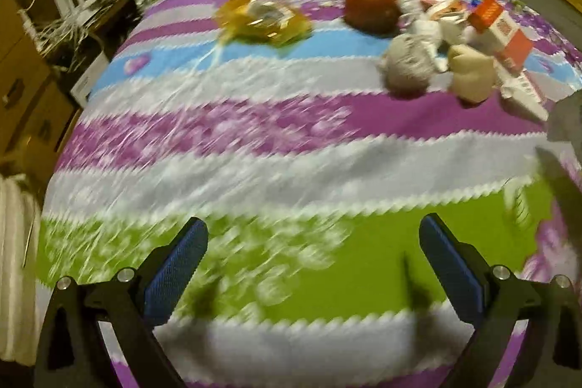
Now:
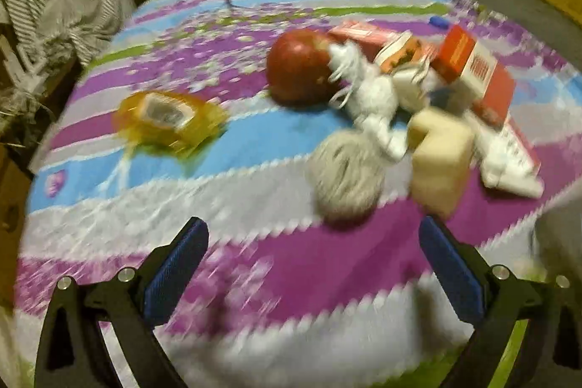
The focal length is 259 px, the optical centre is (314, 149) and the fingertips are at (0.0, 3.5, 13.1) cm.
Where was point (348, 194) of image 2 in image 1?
[412, 66]
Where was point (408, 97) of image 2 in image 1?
[450, 35]
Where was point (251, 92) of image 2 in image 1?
[329, 18]
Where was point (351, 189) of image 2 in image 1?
[414, 63]
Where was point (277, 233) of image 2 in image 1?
[355, 94]
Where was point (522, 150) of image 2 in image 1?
[534, 90]
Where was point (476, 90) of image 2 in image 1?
[500, 40]
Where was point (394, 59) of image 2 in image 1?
[441, 13]
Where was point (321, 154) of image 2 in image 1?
[394, 42]
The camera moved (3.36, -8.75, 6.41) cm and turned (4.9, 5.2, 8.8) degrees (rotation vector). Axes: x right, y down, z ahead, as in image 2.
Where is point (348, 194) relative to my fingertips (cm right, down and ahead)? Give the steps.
In image 1: (412, 66)
Lens distortion: too large to triangulate
Depth ≈ 14.8 cm
Right of the camera = (x − centre x) × depth / focal length = (348 − 314) × 14.8 / 259 = 1.9 cm
Down from the camera = (y − centre y) × depth / focal length = (194 − 149) × 14.8 / 259 = 2.6 cm
Offset = (right, down, depth) − fingertips = (1.9, 2.6, 14.8) − (0.0, 3.5, 13.1) = (1.9, -0.9, 1.7) cm
Between the fingers? no
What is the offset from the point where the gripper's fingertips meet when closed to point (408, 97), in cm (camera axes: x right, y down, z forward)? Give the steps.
In image 1: (450, 35)
Lens distortion: too large to triangulate
Depth ≈ 21.3 cm
Right of the camera ≈ 8.2 cm
Down from the camera ≈ -4.6 cm
Offset = (right, down, depth) − fingertips = (8.2, -4.6, 21.3) − (0.0, 3.5, 13.1) = (8.2, -8.1, 8.2) cm
Between the fingers? no
